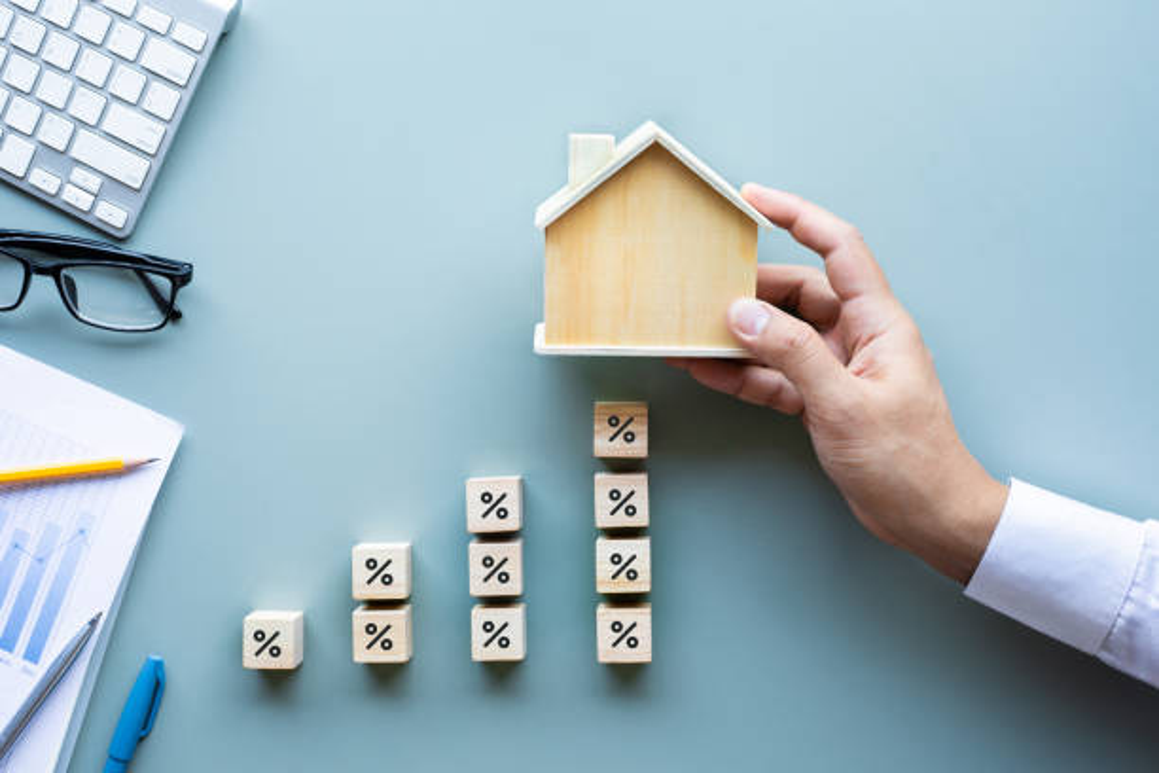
[INFO] depth reading for the eyeglass lens seen at column 118, row 296: 560mm
[INFO] 3D dist the point at column 19, row 660 to the shirt cuff seen at column 1059, row 565: 510mm
[INFO] the pen clip seen at column 156, row 694 z-depth: 559mm
[INFO] the keyboard key seen at column 110, row 160 distance from viewpoint: 549mm
[INFO] the wooden model house distance from viewpoint: 482mm
